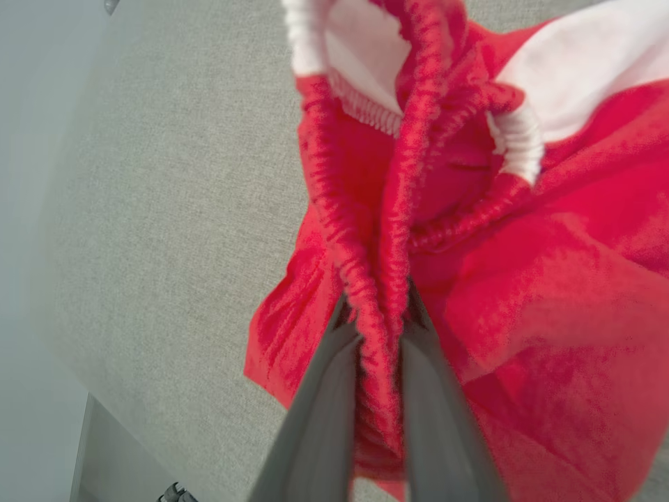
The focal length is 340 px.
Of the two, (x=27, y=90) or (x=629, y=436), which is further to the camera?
(x=27, y=90)

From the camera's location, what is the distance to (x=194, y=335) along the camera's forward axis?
0.230m

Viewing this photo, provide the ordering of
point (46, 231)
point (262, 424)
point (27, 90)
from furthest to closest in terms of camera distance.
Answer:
point (27, 90), point (46, 231), point (262, 424)

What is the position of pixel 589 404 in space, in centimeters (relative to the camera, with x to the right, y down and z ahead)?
(8.4, 5.1, 10.4)

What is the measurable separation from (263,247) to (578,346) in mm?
163

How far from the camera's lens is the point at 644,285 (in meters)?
0.095

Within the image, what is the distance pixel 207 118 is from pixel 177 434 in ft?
0.738

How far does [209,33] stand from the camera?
0.303 m

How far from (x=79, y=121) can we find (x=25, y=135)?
34.3cm

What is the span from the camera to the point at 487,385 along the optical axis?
118 mm

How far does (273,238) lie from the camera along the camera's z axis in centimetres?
20.4

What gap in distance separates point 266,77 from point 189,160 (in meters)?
0.086

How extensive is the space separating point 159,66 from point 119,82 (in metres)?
0.076

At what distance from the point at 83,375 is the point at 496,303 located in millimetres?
337

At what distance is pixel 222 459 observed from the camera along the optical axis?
202 millimetres

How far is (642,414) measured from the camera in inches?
3.87

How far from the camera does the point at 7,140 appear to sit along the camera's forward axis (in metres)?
0.621

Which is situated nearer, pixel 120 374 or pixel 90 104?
pixel 120 374

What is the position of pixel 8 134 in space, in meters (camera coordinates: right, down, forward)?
(-0.573, -0.204, 0.621)

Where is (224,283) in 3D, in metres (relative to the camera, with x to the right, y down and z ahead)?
(-0.069, 0.021, 0.221)

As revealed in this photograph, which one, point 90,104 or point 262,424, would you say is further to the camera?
point 90,104

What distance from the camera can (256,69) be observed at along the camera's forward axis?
252 mm

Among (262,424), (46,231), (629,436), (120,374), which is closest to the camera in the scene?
(629,436)
